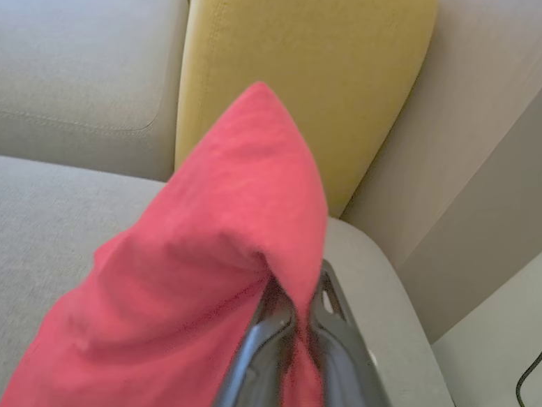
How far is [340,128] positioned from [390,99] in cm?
8.0

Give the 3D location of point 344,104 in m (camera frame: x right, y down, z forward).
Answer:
(0.104, -0.137, 0.490)

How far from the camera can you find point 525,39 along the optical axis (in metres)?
0.361

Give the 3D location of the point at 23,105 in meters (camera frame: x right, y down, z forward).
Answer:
(-0.348, -0.136, 0.520)

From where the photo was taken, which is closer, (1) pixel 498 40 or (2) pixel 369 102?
(1) pixel 498 40

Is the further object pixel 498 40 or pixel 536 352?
pixel 536 352

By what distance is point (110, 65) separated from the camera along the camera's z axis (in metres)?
0.680

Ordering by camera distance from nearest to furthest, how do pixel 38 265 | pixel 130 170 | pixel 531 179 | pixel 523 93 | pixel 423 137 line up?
pixel 38 265, pixel 523 93, pixel 531 179, pixel 423 137, pixel 130 170

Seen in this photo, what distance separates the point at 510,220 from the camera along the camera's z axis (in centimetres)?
46.0

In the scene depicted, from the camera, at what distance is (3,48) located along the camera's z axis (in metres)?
0.594

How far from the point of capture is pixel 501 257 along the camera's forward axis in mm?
519

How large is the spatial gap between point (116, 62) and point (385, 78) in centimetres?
50.4

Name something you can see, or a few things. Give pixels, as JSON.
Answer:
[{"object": "folded garment", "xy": [179, 299]}]

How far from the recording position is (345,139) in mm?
526

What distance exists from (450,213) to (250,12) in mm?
347

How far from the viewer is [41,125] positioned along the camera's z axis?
51.9 cm

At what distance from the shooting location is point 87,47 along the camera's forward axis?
2.292 ft

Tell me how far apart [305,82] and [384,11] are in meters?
0.124
